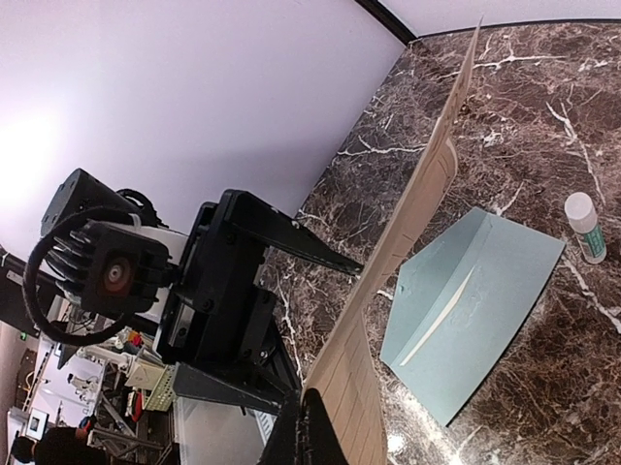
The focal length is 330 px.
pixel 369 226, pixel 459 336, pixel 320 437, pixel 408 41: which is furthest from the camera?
pixel 408 41

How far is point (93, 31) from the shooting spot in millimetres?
529

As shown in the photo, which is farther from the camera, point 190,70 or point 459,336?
point 190,70

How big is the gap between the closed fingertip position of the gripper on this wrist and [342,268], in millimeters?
75

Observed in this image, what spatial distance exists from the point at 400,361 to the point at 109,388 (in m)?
3.694

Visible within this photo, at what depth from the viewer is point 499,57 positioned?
422 mm

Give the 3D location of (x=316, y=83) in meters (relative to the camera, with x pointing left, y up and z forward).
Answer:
(-0.036, 0.351, 0.726)

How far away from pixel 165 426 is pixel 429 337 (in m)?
3.658

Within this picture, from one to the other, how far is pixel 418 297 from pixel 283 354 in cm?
28.7

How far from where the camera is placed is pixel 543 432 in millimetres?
194

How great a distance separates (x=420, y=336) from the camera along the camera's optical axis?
355mm

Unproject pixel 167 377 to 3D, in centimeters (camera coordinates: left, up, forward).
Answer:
(39.7, -42.6, 86.8)

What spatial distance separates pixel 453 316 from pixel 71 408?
399.5 centimetres

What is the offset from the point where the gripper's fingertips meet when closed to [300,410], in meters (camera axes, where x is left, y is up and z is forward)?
(0.001, 0.006, -0.015)

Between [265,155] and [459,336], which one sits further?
[265,155]

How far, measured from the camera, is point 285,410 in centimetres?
7.8

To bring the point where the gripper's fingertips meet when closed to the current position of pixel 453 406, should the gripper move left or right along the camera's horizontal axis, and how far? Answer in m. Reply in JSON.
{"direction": "right", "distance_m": 0.151}

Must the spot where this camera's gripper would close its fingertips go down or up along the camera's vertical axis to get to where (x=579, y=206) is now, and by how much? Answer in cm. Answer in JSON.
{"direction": "up", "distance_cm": 7.1}

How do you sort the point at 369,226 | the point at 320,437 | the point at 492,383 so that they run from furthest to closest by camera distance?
the point at 369,226 → the point at 492,383 → the point at 320,437

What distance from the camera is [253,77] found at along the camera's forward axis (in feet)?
2.232

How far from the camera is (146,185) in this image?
0.694 m

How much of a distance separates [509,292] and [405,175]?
0.900 feet

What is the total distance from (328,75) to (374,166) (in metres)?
0.290

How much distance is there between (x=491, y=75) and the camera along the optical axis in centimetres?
42.7

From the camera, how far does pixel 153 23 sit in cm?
56.8

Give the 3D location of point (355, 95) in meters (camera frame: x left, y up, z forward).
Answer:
(-0.133, 0.339, 0.762)

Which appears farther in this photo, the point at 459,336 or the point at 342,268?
the point at 459,336
